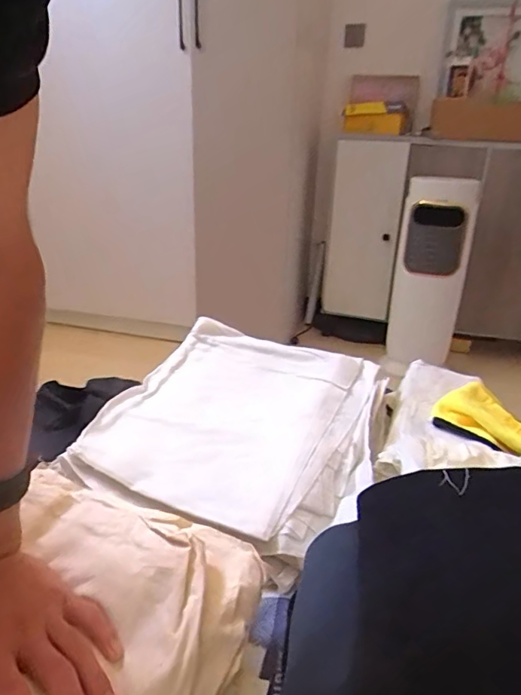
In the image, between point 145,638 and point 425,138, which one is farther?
point 425,138

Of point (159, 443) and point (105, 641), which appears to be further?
point (159, 443)

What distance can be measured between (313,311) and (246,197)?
598mm

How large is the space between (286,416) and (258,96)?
1.67m

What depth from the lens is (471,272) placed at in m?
1.87

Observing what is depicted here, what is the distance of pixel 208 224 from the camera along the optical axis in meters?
2.17

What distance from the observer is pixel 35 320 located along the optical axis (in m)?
0.33

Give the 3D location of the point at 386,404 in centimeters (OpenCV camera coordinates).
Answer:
(20.0, 9.0, 78.2)

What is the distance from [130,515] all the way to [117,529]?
0.057 feet

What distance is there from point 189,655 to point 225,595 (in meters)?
0.05

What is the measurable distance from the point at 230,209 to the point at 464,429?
171.0 centimetres

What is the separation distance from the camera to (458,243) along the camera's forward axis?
1755mm

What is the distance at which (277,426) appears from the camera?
25.62 inches

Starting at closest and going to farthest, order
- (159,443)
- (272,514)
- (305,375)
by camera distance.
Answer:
(272,514) → (159,443) → (305,375)

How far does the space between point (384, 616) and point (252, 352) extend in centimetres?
54.4

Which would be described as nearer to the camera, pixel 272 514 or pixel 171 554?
pixel 171 554

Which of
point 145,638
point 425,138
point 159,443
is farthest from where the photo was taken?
point 425,138

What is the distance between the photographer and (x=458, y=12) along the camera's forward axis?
1855 mm

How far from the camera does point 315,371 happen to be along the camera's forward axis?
0.77 metres

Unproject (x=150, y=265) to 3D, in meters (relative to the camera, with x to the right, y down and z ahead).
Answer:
(-0.435, -0.322, 1.942)

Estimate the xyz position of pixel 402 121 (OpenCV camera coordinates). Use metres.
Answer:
(0.565, -0.898, 1.946)

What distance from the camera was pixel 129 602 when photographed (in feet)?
1.23

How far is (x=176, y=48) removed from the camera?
1.67 metres
